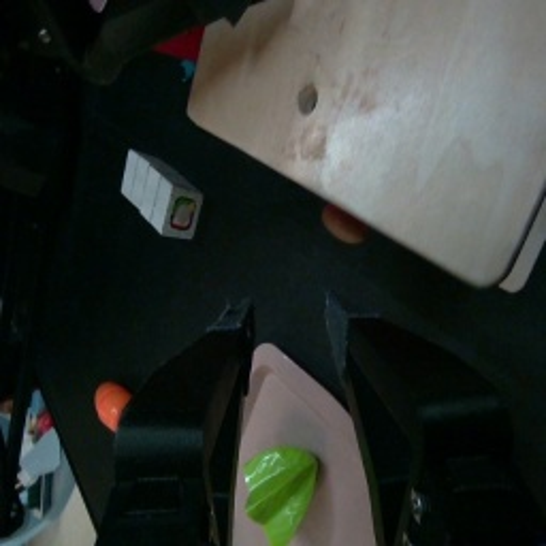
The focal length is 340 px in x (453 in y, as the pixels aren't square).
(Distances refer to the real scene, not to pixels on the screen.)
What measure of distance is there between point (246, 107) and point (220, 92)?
0.068 ft

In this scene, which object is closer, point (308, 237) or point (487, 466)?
point (487, 466)

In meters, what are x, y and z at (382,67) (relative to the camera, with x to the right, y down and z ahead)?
(0.035, -0.050, 0.109)

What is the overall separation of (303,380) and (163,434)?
0.187 metres

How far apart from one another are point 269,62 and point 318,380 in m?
0.172

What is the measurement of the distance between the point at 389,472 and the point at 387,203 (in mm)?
62

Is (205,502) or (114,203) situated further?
(114,203)

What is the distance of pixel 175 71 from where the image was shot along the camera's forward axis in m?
0.407

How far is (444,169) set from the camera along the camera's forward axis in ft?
0.314

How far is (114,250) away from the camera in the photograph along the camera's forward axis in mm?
484

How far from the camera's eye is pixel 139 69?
46.7cm

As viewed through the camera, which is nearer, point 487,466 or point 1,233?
point 487,466

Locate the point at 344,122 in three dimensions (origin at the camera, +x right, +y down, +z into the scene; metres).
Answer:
(0.025, -0.039, 0.118)

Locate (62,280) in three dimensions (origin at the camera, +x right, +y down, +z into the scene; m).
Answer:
(-0.390, 0.013, 0.613)

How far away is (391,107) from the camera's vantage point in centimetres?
10.7

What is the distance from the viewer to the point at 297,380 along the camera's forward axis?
253 millimetres

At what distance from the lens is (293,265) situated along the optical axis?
0.898 ft

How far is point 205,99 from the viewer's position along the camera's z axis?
0.170 meters

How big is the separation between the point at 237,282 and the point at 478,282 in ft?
0.796

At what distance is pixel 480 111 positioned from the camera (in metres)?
0.090

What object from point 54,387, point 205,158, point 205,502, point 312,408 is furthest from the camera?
point 54,387

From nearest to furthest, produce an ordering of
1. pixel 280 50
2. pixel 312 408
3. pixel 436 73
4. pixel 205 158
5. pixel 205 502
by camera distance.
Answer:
pixel 205 502 → pixel 436 73 → pixel 280 50 → pixel 312 408 → pixel 205 158
